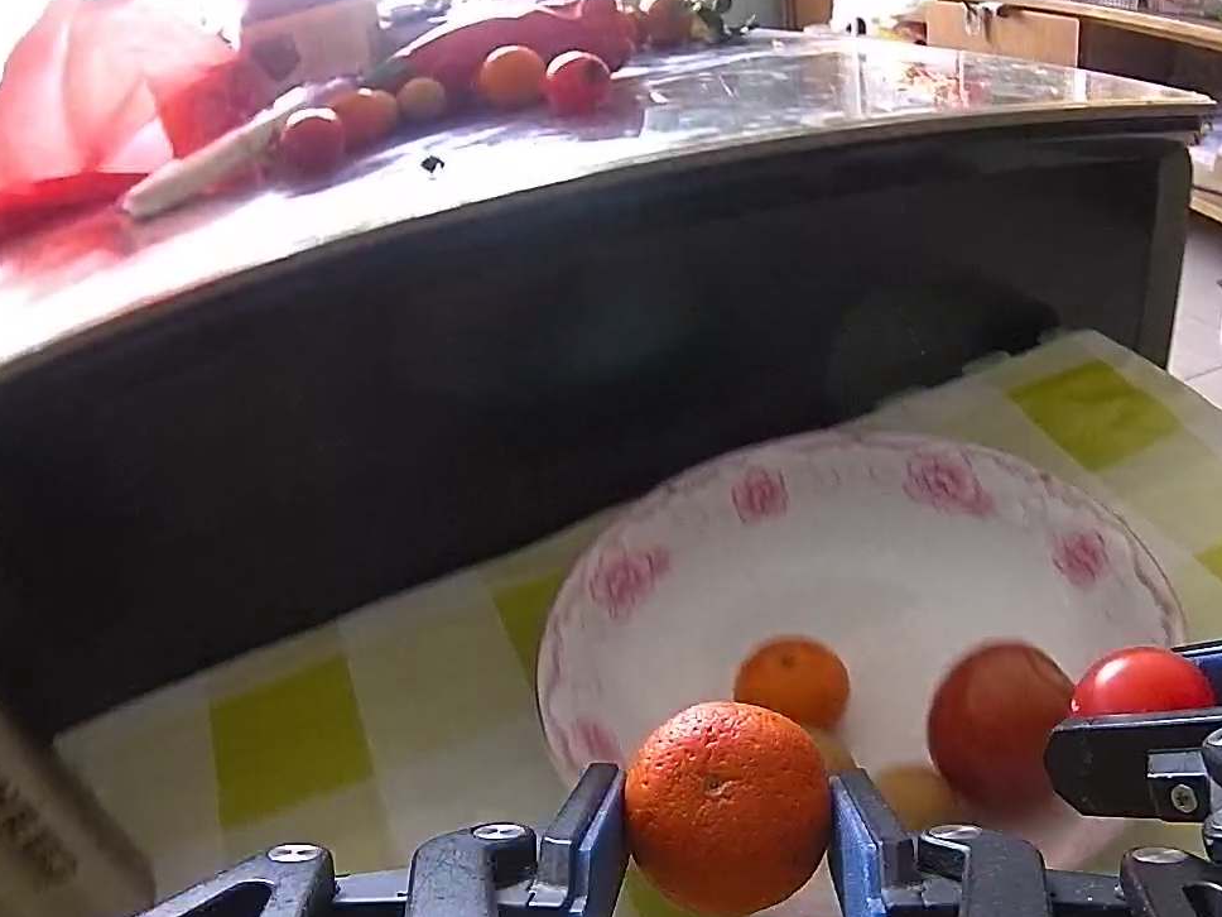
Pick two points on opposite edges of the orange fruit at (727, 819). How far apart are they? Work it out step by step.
Actual size: about 3.3 cm
Edges: (727, 701), (727, 916)
Apparent size = 916 - 701 = 215 px
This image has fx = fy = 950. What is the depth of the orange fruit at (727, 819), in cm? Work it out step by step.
Distance from the camera = focal length * actual size / apparent size = 950 * 3.3 / 215 = 14.6 cm
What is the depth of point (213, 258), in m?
0.245
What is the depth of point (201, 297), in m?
0.228
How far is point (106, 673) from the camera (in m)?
0.285
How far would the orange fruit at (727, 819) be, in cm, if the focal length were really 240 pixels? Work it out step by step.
Distance from the camera = focal length * actual size / apparent size = 240 * 3.3 / 215 = 3.7 cm
